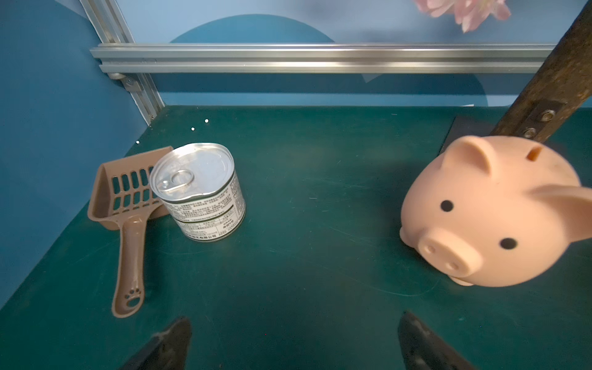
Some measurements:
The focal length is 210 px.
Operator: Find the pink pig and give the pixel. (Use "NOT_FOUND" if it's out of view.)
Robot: (499, 218)
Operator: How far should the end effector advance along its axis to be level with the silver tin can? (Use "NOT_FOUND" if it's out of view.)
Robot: 3.6 in
